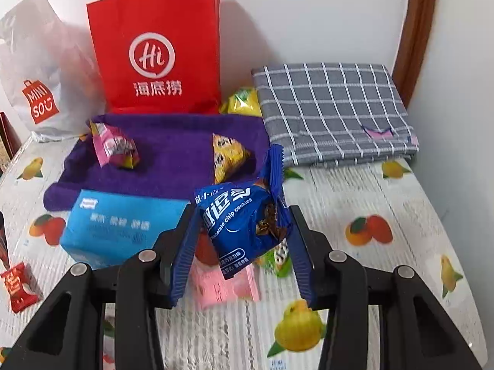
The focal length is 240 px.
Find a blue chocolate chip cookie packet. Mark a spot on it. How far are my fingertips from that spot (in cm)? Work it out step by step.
Where the fingertips would meet: at (244, 216), depth ≈ 12.9 cm
Blue chocolate chip cookie packet: at (243, 220), depth ≈ 11.0 cm
Ahead = object depth − fingertip depth = 11.0 − 12.9 = -1.9 cm
Right of the fingertips ≈ 0.0 cm
Down from the fingertips ≈ -0.3 cm
Distance = √(ahead² + right² + down²) = √((-1.9)² + 0.0² + (-0.3)²) = 1.9 cm
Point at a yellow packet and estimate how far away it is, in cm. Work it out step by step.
Position in the image: (228, 157)
Edges: (213, 159), (250, 157)
Apparent size = √((250 − 213)² + (159 − 157)²) = 37 px
Actual size ≈ 5.5 cm
Distance = focal length × actual size ÷ apparent size = 240 × 5.5 ÷ 37 = 35.7 cm
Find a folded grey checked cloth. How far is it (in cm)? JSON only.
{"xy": [333, 112], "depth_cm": 43.7}
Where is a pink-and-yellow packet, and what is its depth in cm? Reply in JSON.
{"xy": [114, 151], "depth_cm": 30.7}
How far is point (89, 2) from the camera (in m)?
0.362
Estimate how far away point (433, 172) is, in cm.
44.0
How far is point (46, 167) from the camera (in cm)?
35.5
